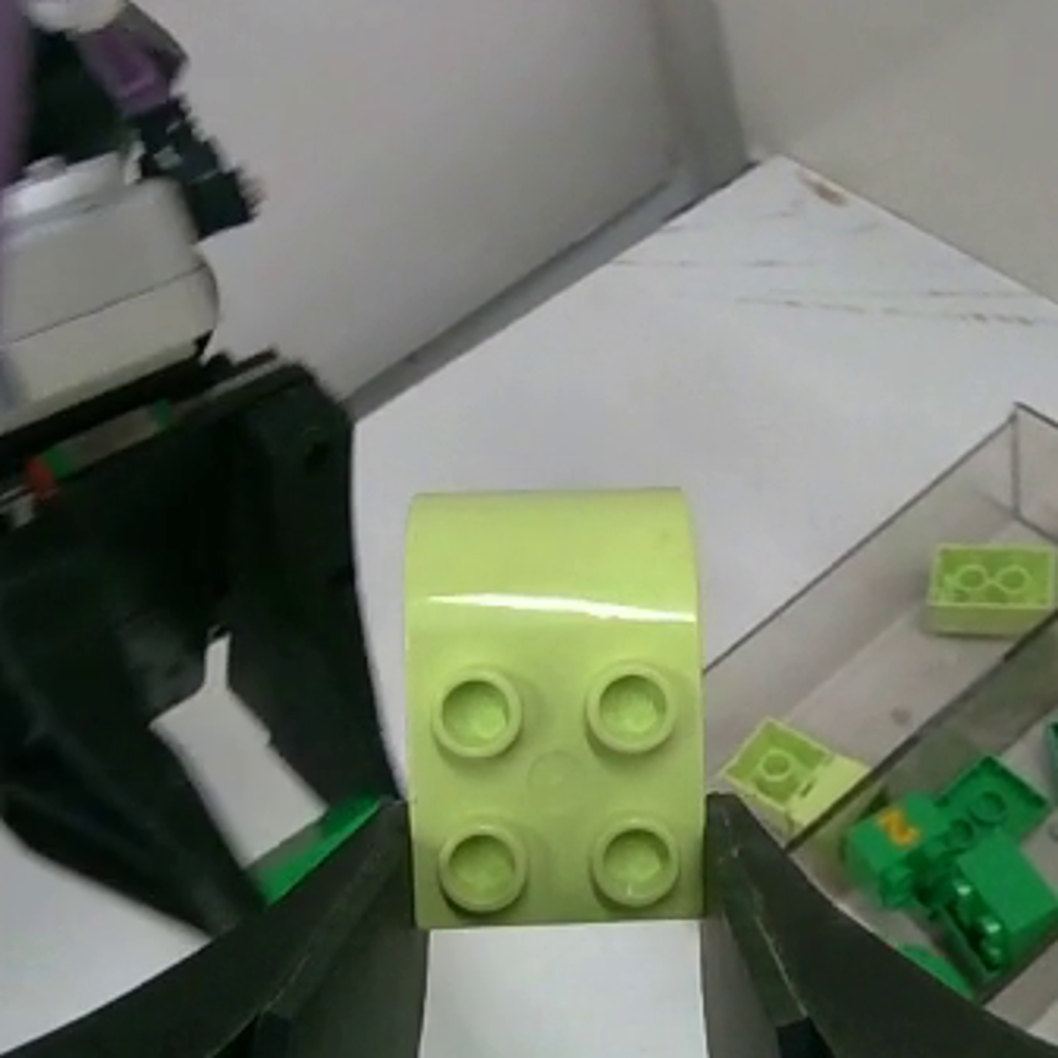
The width of the yellow-green lego at <554, 623> is 31 mm.
In real life, the yellow-green lego at <554, 623> is about 48 mm long.
The depth of the yellow-green lego at <554, 623> is 134 mm.
